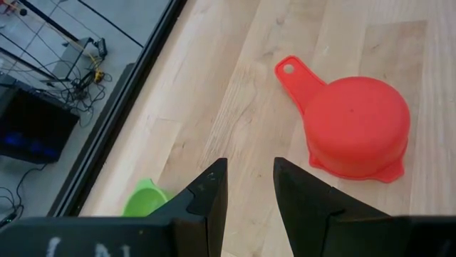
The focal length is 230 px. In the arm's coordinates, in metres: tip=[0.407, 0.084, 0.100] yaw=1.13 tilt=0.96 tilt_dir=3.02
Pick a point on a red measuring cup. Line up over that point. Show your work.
Red measuring cup: pixel (355, 113)
Where the gripper would land: (293, 212)
Error right in the picture ≈ 0.059 m
Error up in the picture ≈ 0.051 m
Picture right, in the arm's axes = (cos(yaw), sin(yaw)) = (cos(1.13), sin(1.13)) = (0.427, 0.904)
Picture up, in the arm's axes = (-sin(yaw), cos(yaw)) = (-0.904, 0.427)
Move = error right * picture right + error up * picture up = 0.059 * (0.427, 0.904) + 0.051 * (-0.904, 0.427) = (-0.021, 0.075) m
Goal = tip + move = (0.407, 0.084) + (-0.021, 0.075) = (0.386, 0.159) m
Distance to move = sqrt((-0.021)^2 + 0.075^2) = 0.078 m
Lined up before the move (within 0.02 m)? 0.078 >= 0.02, so no
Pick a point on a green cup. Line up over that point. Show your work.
Green cup: pixel (149, 197)
Where the gripper would land: (293, 212)
Error right in the picture ≈ -0.136 m
Error up in the picture ≈ 0.022 m
Picture right, in the arm's axes = (cos(yaw), sin(yaw)) = (cos(1.13), sin(1.13)) = (0.427, 0.904)
Picture up, in the arm's axes = (-sin(yaw), cos(yaw)) = (-0.904, 0.427)
Move = error right * picture right + error up * picture up = -0.136 * (0.427, 0.904) + 0.022 * (-0.904, 0.427) = (-0.078, -0.114) m
Goal = tip + move = (0.407, 0.084) + (-0.078, -0.114) = (0.329, -0.030) m
Distance to move = sqrt((-0.078)^2 + (-0.114)^2) = 0.138 m
Lined up before the move (within 0.02 m)? 0.138 >= 0.02, so no
